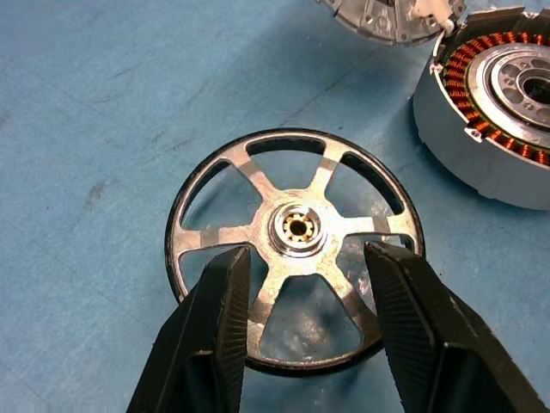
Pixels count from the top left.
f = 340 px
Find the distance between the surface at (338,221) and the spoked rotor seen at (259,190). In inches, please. 1.2 inches
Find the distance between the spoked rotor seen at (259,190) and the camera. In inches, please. 4.7 inches
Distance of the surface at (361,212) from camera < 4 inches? no
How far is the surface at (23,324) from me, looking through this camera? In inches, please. 4.8 inches
